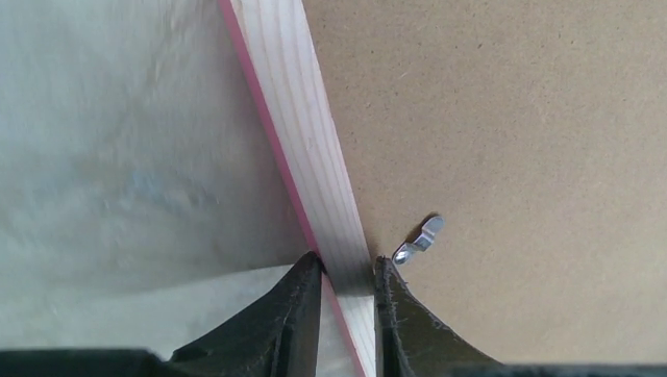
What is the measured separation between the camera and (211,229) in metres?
0.14

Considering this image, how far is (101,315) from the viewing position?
0.14 m

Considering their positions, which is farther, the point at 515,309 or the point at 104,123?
the point at 515,309

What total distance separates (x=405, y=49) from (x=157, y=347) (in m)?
0.12

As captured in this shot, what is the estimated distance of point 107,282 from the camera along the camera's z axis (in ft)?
0.43

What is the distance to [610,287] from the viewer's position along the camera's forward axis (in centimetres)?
24.6

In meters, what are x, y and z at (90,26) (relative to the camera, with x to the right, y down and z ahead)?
(-0.051, -0.034, 0.099)

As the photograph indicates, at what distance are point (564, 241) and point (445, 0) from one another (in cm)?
13.6

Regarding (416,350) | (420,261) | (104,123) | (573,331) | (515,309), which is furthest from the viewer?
(573,331)

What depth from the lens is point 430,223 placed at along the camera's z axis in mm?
158

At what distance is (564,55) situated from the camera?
0.470 ft

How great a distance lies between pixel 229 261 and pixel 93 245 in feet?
0.12

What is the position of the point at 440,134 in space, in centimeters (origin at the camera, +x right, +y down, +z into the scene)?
(3.4, -1.7, 14.1)

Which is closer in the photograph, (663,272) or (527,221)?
(527,221)

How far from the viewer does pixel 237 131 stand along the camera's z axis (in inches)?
4.85

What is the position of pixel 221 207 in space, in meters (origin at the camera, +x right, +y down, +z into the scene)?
(-0.032, 0.006, 0.133)

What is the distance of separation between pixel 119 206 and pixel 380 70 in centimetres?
7.9

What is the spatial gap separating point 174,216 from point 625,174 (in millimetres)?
191

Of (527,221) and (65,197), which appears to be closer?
(65,197)

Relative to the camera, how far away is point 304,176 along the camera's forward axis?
0.428 feet

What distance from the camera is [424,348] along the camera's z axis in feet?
0.26

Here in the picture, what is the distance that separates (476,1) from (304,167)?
0.07 m

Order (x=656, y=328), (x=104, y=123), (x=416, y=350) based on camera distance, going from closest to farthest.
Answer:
1. (x=416, y=350)
2. (x=104, y=123)
3. (x=656, y=328)
